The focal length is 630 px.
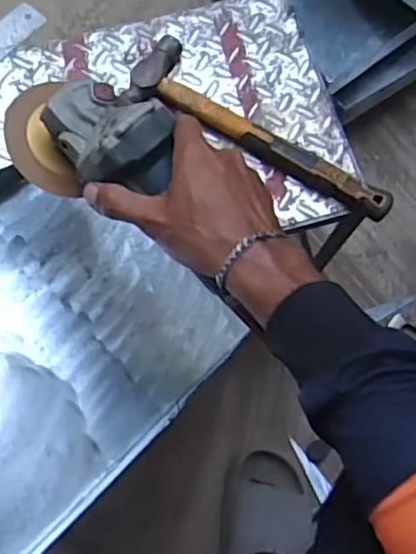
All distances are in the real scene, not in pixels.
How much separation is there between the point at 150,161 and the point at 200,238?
7.3 centimetres

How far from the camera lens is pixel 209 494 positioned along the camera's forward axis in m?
0.90

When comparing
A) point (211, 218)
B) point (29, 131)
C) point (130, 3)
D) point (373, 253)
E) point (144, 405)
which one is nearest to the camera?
point (211, 218)

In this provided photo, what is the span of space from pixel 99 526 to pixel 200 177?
63.0cm

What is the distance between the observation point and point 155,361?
0.58 meters

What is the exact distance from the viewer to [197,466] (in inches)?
35.52

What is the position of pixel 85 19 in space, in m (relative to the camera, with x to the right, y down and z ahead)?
(-0.217, -0.458, 1.074)

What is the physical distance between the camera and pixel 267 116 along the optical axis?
70.1 cm

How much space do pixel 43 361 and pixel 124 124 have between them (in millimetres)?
226

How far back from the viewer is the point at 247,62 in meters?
0.72

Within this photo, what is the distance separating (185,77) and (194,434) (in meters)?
0.49

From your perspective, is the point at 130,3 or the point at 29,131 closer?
the point at 29,131

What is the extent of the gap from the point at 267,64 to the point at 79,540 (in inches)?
25.97

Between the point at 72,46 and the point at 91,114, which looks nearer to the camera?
the point at 91,114

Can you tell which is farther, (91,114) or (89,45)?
(89,45)

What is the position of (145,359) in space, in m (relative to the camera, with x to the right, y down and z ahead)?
(-0.057, 0.074, 0.580)

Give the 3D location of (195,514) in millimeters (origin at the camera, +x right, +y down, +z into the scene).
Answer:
(-19, 318, 892)

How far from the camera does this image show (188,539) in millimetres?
884

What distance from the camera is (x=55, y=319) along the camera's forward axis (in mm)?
556

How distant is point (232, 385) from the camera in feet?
2.98

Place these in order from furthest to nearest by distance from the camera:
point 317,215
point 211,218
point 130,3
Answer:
point 130,3
point 317,215
point 211,218

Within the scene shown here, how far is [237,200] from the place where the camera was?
41.1cm

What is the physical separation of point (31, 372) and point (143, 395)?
10.1 cm
